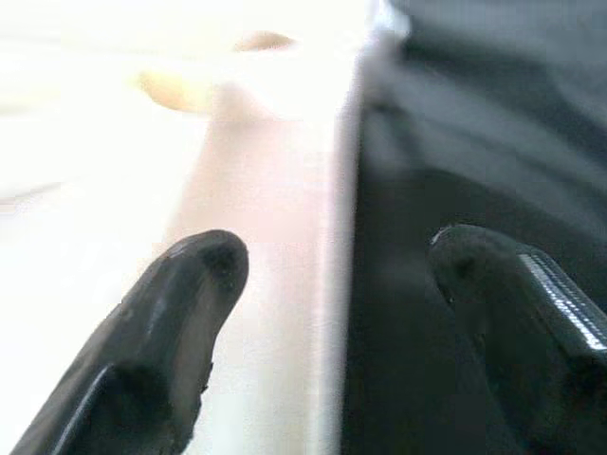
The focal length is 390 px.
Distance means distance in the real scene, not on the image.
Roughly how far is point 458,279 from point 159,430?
67mm

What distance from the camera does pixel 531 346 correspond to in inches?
2.48

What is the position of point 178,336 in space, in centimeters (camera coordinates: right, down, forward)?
(-2.1, 1.8, 6.3)

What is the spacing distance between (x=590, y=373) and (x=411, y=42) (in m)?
0.221

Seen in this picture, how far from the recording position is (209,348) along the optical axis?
0.255ft

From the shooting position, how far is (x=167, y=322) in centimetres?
6.2

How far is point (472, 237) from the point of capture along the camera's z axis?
83mm

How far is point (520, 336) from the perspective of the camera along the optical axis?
65 mm

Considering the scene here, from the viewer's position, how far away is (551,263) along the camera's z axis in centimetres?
6.9

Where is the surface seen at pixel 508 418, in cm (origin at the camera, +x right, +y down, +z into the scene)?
(3.6, 3.5, 6.9)

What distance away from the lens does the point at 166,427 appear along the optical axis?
2.44 inches

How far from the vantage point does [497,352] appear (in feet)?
0.237

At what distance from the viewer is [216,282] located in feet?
0.288

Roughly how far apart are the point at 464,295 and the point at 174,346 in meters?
0.061

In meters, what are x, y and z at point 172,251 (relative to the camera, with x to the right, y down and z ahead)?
(-0.029, 0.005, 0.081)

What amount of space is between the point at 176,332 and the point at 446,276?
0.206ft

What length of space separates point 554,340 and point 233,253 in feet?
0.212

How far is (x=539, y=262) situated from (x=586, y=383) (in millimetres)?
21
